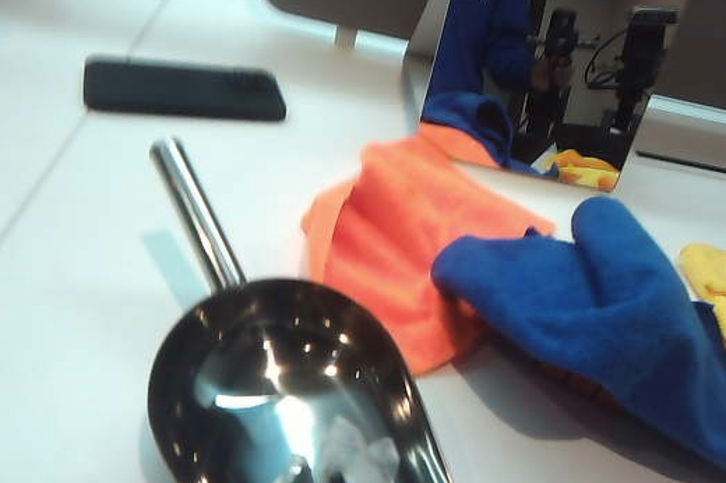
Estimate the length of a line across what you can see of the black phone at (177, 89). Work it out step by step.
Physical size ~ 16.1 cm
Edge pixels: (83, 82), (281, 97)
Size in pixels = sqrt((281 - 83)**2 + (97 - 82)**2) = 199 px
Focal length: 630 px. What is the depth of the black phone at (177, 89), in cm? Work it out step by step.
Distance = focal length * physical size / size in pixels = 630 * 16.1 / 199 = 51.0 cm
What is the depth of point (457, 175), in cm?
52.6
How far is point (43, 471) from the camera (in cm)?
27.7
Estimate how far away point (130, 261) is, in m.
0.385
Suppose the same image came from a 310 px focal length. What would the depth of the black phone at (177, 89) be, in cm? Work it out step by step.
Distance = focal length * physical size / size in pixels = 310 * 16.1 / 199 = 25.1 cm
